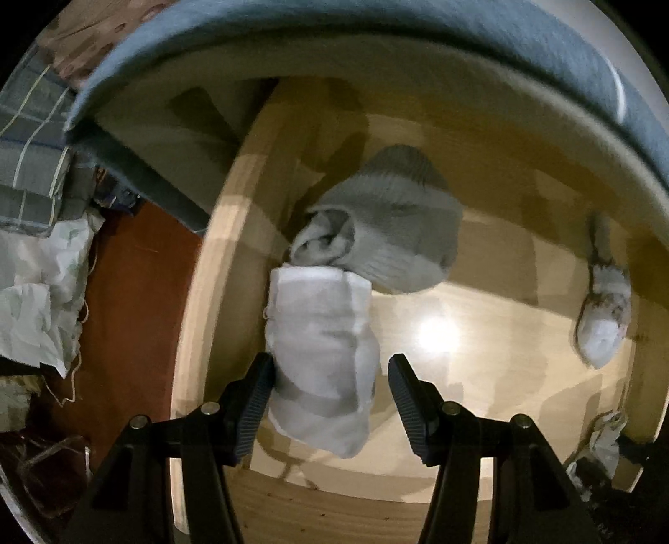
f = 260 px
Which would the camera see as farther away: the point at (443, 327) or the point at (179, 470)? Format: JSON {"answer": "point at (443, 327)"}
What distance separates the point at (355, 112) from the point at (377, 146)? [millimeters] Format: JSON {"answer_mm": 37}
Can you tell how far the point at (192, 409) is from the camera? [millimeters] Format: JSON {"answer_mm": 79}
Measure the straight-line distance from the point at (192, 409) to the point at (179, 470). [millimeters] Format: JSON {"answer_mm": 37}
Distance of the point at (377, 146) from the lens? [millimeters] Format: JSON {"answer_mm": 162}
